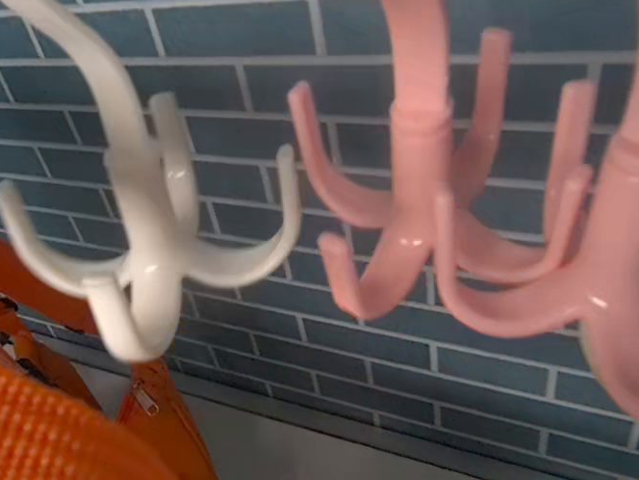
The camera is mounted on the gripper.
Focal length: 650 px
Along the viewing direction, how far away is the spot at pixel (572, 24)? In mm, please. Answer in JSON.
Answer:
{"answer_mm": 391}
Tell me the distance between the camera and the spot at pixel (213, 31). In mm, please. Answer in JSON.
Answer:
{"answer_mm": 449}
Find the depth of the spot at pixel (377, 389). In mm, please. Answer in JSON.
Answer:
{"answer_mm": 656}
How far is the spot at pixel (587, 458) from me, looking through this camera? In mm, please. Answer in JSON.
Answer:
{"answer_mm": 608}
